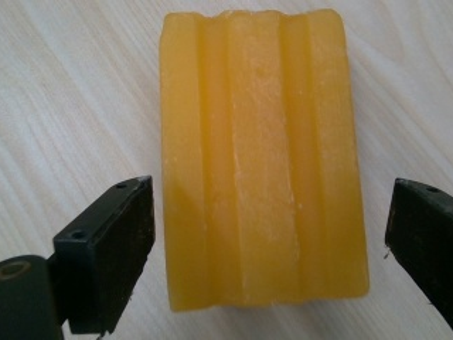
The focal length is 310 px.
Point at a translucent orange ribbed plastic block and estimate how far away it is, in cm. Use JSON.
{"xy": [264, 217], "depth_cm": 10.6}
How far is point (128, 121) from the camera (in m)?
0.137
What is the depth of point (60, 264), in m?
0.063
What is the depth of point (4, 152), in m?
0.134
